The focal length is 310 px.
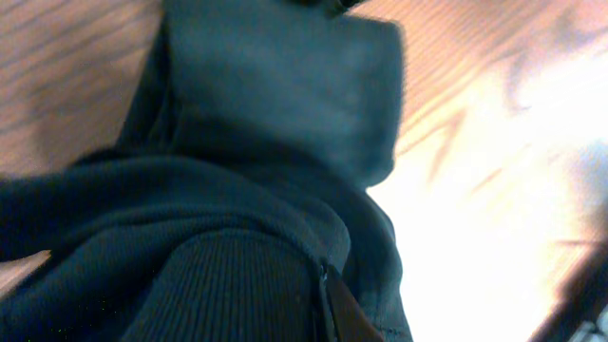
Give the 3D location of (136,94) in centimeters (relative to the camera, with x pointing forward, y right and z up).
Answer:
(20.8, -11.6, 5.2)

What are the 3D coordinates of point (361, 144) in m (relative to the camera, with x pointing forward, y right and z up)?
(0.239, 0.042, 0.021)

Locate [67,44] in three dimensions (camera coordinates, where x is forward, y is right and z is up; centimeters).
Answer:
(19.9, -15.6, 8.3)

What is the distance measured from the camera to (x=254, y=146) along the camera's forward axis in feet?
0.678

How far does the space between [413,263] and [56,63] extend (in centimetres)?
29.6

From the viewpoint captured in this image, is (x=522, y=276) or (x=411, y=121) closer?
(x=411, y=121)

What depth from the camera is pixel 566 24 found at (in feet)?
0.976

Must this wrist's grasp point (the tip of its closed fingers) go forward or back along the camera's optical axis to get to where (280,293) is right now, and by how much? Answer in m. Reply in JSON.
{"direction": "back", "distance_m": 0.024}

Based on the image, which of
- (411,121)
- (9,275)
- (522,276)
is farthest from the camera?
(522,276)

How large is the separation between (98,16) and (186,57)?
0.067 m

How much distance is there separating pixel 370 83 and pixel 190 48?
0.132 metres

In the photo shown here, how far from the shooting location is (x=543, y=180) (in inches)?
11.30

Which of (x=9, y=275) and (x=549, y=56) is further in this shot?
(x=549, y=56)

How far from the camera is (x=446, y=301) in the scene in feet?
0.854

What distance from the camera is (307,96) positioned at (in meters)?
0.225

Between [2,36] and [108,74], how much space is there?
0.202 feet

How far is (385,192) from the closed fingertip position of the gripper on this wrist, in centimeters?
16.8

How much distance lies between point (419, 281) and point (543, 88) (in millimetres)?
218

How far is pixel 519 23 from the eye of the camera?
11.20 inches

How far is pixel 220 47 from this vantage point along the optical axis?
0.671ft

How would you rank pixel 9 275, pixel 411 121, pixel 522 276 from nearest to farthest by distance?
pixel 9 275, pixel 411 121, pixel 522 276

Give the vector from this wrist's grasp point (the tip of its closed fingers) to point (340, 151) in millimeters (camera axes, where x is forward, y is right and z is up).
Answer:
(136, 26, 49)

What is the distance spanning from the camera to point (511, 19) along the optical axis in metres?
0.283

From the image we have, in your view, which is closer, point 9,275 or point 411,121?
point 9,275

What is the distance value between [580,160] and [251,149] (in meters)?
0.318

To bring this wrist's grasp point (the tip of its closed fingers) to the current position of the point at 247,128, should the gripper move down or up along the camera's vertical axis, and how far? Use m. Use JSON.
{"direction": "up", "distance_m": 0.062}

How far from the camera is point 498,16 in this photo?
0.280 m
